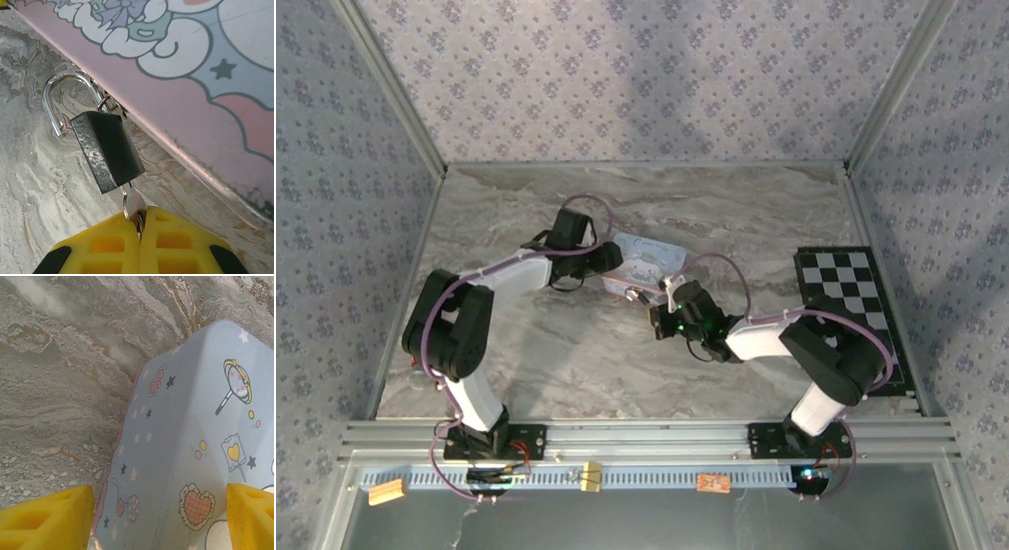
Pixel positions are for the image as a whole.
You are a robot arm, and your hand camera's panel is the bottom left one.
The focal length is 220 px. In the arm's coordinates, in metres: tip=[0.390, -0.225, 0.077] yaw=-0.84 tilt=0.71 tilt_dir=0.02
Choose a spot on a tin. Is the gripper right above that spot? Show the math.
Tin: at (208, 424)
Where the gripper would land: (157, 497)
Gap right in the image ≈ 0.013 m
Gap up in the image ≈ 0.030 m
Image right, in the arm's axes = (cos(yaw), sin(yaw)) = (cos(-0.84), sin(-0.84)) = (0.667, -0.745)
Image up, in the arm's axes = (-sin(yaw), cos(yaw)) = (0.745, 0.667)
Move = gap right · image right + gap up · image up = 0.013 · (0.667, -0.745) + 0.030 · (0.745, 0.667) = (0.031, 0.010) m
Goal = tip + move = (0.390, -0.225) + (0.031, 0.010) = (0.421, -0.215) m
Distance to move = √(0.031² + 0.010²) = 0.033 m
Lined up (within 0.02 m)? 0.033 ≥ 0.02, so no
